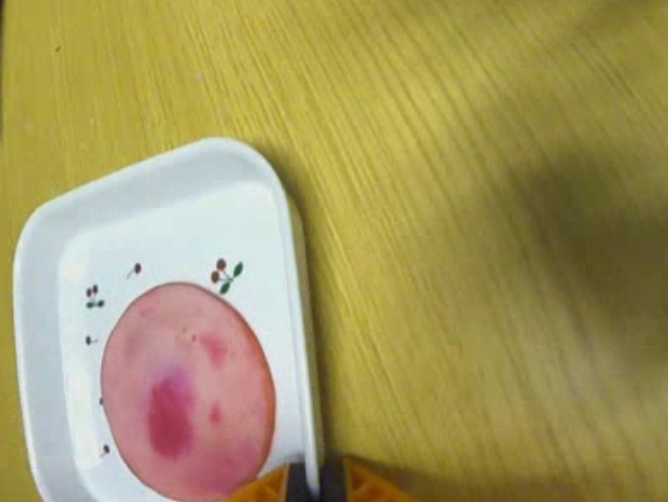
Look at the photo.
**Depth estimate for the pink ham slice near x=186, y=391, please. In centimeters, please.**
18.1

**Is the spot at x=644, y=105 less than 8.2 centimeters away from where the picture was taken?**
No.

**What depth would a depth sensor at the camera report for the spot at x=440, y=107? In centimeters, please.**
14.8

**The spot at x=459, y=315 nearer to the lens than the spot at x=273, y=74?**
Yes.

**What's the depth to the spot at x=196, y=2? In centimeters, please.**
20.2

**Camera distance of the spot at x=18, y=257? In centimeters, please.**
21.3

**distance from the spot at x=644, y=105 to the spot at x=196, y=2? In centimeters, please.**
17.2

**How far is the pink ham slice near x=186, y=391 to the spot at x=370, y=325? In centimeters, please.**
7.2

